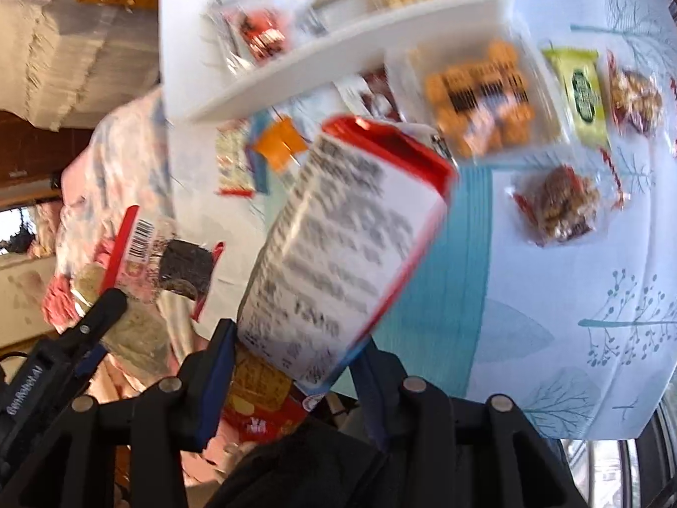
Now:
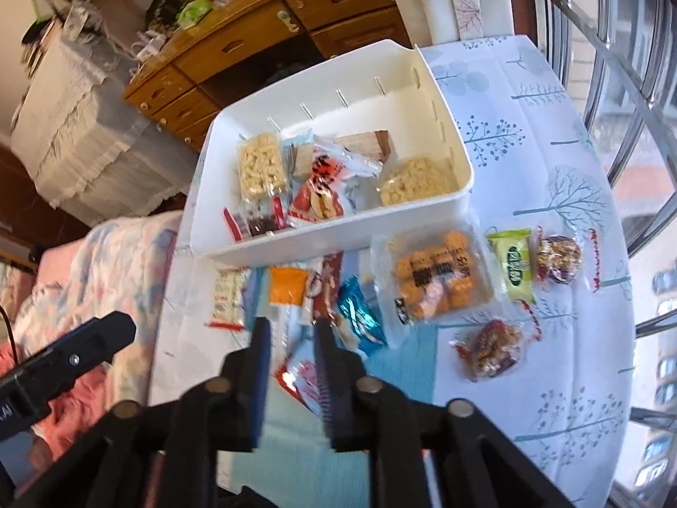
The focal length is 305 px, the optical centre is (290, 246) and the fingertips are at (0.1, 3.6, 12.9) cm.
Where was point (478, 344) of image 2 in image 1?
[545, 198]
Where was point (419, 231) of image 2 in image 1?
[450, 40]
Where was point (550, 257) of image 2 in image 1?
[628, 96]
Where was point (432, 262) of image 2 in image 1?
[474, 81]
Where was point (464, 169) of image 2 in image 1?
out of view
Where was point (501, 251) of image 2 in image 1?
[564, 74]
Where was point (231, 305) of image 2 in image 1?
[236, 168]
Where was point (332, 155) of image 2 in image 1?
out of view
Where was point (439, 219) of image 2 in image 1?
[475, 24]
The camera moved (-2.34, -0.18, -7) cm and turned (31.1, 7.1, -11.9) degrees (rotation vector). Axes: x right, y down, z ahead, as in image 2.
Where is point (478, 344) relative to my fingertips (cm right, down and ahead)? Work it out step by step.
Match in image 1: (545, 198)
Lens distortion: too large to triangulate
Estimated depth ≈ 21.9 cm
Right of the camera ≈ 16.4 cm
Down from the camera ≈ 8.5 cm
From the fingertips = (right, down, depth) - fingertips = (16.4, 8.5, 21.9) - (0.1, 3.6, 12.9) = (16.3, 4.9, 9.0) cm
Between the fingers? no
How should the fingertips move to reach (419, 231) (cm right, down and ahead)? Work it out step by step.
Match in image 1: (450, 40)
Lens distortion: too large to triangulate
Estimated depth ≈ 26.8 cm
Right of the camera ≈ 12.1 cm
Down from the camera ≈ -1.4 cm
From the fingertips = (right, down, depth) - fingertips = (12.1, -1.4, 26.8) - (0.1, 3.6, 12.9) = (12.0, -5.0, 13.9) cm
Between the fingers? no
